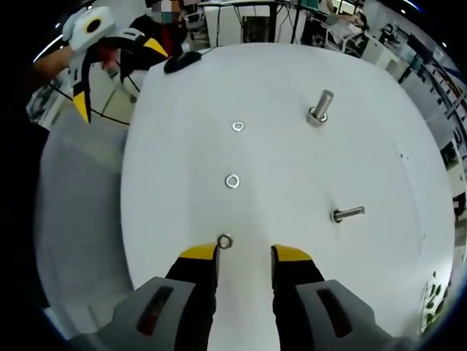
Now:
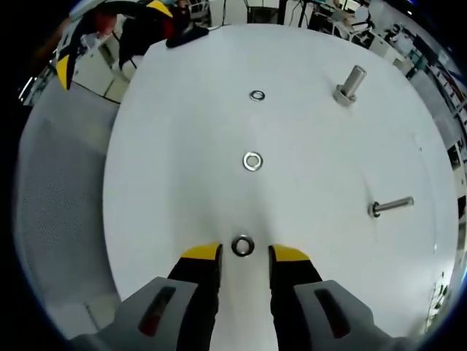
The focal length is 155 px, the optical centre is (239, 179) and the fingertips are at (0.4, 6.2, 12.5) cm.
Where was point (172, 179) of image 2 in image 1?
[175, 194]
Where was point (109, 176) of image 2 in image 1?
[125, 192]
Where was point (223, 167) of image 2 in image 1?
[211, 186]
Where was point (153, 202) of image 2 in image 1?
[162, 211]
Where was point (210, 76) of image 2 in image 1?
[201, 106]
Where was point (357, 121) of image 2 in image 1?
[327, 139]
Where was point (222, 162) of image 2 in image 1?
[210, 182]
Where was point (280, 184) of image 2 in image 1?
[253, 198]
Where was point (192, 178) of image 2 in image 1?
[189, 194]
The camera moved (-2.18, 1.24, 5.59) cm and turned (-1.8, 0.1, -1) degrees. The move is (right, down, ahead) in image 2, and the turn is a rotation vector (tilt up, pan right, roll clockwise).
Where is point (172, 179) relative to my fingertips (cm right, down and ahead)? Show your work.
In image 1: (175, 194)
Lens distortion: small
Without the rotation = (175, 194) rotated by (1.8, -0.1, 1) degrees = (175, 188)
Parallax in y = 188 - 179 = 9 px, too small to triangulate
Depth by eye ≈ 14.0 cm
Right of the camera ≈ -6.4 cm
Down from the camera ≈ 0.0 cm
Offset = (right, down, depth) - fingertips = (-6.4, 0.0, 14.0) - (0.4, 6.2, 12.5) = (-6.8, -6.2, 1.5) cm
Between the fingers? no
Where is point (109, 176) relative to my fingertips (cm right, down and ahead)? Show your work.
In image 1: (125, 192)
Lens distortion: too large to triangulate
Depth by eye ≈ 14.3 cm
Right of the camera ≈ -16.1 cm
Down from the camera ≈ -0.3 cm
Offset = (right, down, depth) - fingertips = (-16.1, -0.3, 14.3) - (0.4, 6.2, 12.5) = (-16.5, -6.5, 1.8) cm
Between the fingers? no
